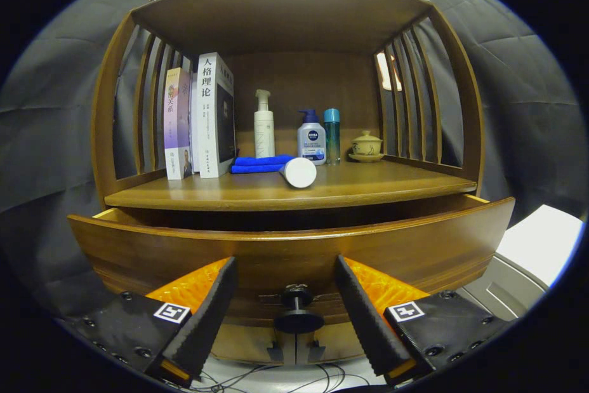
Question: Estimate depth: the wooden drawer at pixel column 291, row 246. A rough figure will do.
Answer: 14 centimetres.

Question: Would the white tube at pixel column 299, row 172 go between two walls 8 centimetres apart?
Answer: Yes.

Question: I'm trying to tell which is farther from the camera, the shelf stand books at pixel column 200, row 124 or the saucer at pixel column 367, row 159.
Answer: The saucer.

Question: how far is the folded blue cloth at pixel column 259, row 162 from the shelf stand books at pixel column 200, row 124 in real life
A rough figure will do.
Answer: 13 centimetres.

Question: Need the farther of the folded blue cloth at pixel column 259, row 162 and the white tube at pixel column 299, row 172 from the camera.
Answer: The folded blue cloth.

